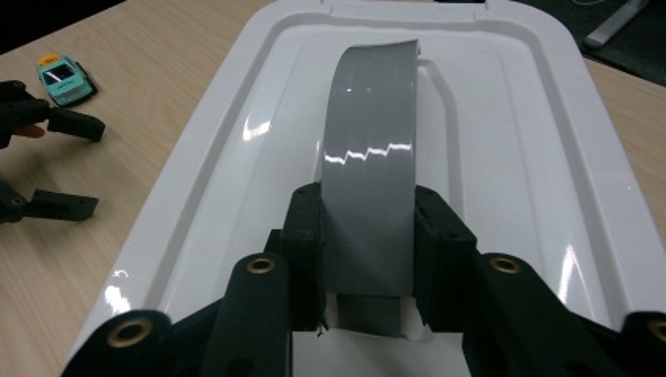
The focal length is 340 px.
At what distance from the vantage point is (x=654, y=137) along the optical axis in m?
0.299

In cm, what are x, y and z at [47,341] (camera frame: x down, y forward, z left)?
(10.1, 22.6, 18.9)

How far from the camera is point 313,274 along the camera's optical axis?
0.075 meters

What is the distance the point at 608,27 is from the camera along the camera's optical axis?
1389 millimetres

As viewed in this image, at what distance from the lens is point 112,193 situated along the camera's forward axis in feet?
0.960

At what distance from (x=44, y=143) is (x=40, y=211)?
4.86 inches

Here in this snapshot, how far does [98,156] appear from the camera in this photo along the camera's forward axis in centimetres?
31.7

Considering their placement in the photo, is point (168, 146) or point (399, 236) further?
point (168, 146)

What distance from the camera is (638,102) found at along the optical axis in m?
0.323

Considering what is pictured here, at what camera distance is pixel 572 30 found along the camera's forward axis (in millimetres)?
1437

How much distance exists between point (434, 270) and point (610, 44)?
1.809m

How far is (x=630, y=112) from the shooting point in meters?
0.317

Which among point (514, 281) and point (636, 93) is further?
point (636, 93)

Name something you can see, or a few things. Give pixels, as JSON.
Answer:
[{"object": "grey handle", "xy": [369, 179]}]

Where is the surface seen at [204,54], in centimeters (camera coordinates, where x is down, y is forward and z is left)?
(-16.0, 40.2, 15.0)

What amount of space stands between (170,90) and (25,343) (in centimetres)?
25.4

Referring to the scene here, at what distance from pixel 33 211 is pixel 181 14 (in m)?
0.328

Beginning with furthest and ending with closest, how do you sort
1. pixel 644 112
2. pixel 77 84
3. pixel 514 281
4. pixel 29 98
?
pixel 77 84, pixel 644 112, pixel 29 98, pixel 514 281
